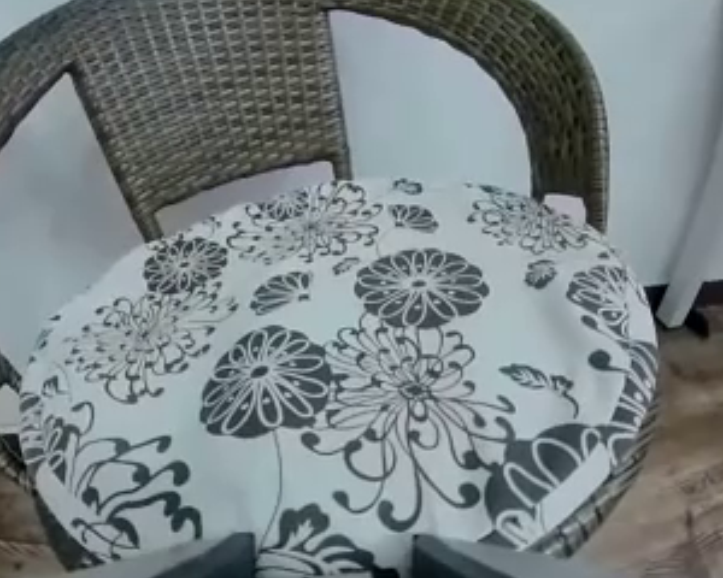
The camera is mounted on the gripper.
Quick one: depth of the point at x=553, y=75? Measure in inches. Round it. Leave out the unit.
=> 11
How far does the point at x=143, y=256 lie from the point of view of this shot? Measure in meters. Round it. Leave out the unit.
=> 0.31
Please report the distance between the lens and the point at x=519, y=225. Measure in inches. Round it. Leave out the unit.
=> 11
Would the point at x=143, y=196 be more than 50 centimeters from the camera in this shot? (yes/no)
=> No
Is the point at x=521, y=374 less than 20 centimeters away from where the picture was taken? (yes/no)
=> Yes
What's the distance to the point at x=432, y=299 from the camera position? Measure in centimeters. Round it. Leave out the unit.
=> 22
